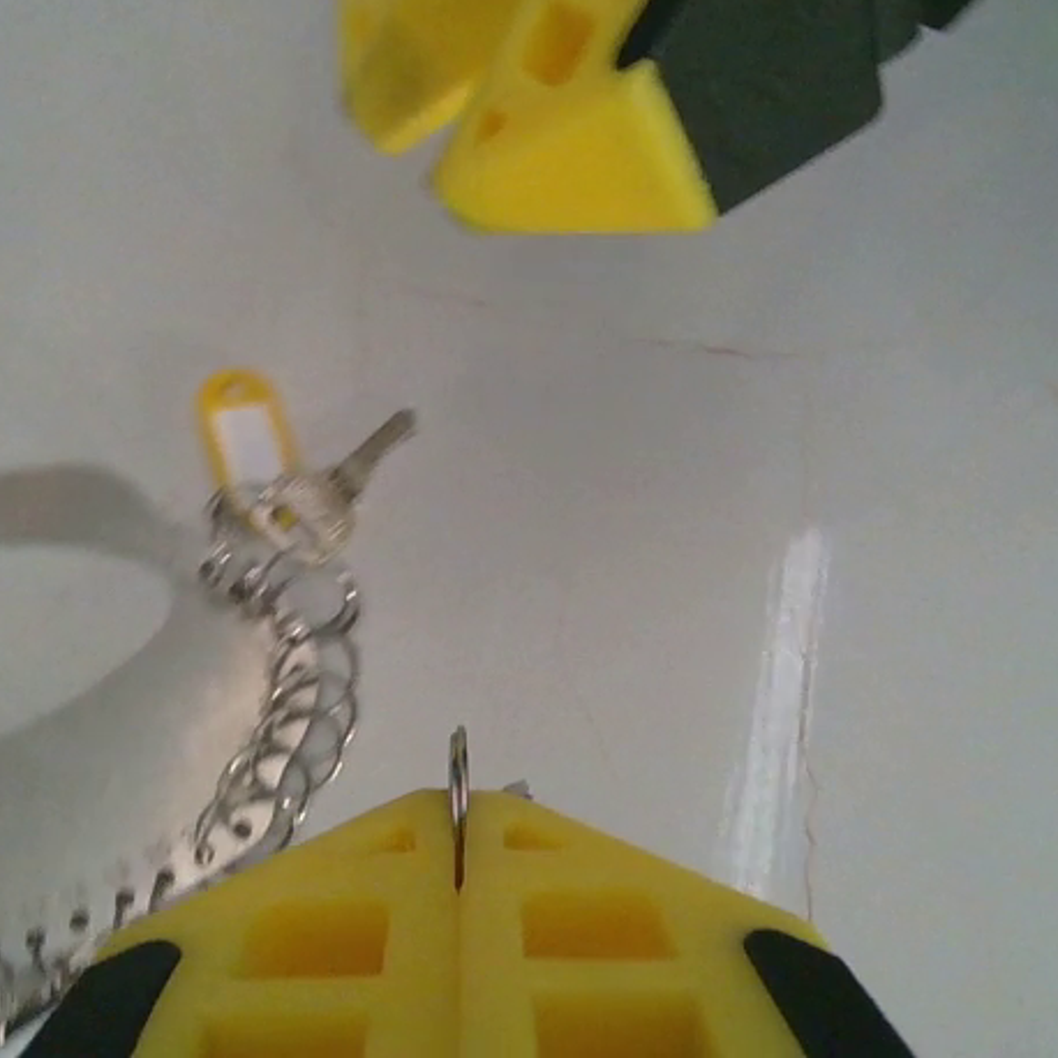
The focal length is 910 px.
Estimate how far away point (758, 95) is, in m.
0.123
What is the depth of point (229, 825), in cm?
20.7
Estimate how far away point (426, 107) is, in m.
0.157
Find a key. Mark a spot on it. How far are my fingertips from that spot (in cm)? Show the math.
Where the fingertips would meet: at (464, 840), depth ≈ 9.4 cm
Key: at (301, 513), depth ≈ 23.8 cm
Forward = object depth - fingertip depth = 23.8 - 9.4 = 14.4 cm
Right of the fingertips ≈ -4.0 cm
Down from the fingertips ≈ -3.2 cm
Distance = √(forward² + right² + down²) = √(14.4² + (-4.0)² + (-3.2)²) = 15.3 cm
